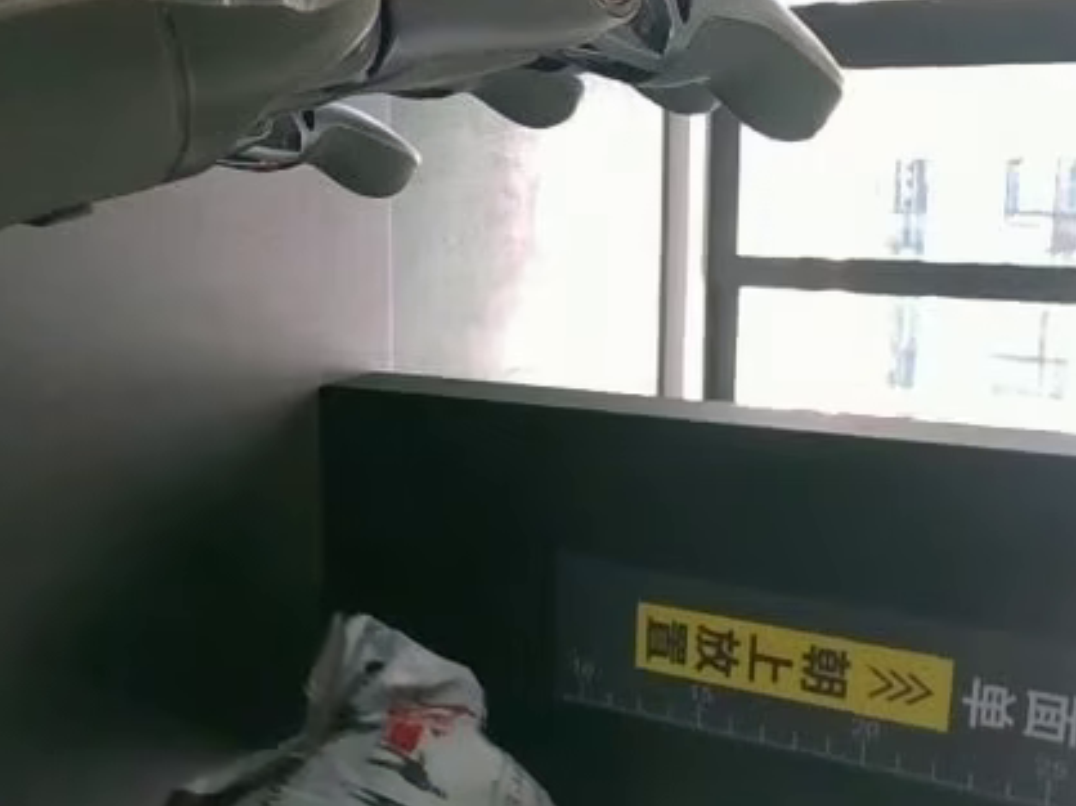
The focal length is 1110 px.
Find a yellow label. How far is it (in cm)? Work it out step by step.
Location: (889, 686)
Opposite edges: (637, 637), (950, 696)
Size in the image = sqrt((950 - 637)^2 + (696 - 637)^2) = 319 px
Physical size: about 9.5 cm
Depth = focal length * physical size / size in the image = 1110 * 9.5 / 319 = 33.1 cm
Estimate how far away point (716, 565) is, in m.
0.339
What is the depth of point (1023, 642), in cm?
30.2
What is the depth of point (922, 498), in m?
0.310
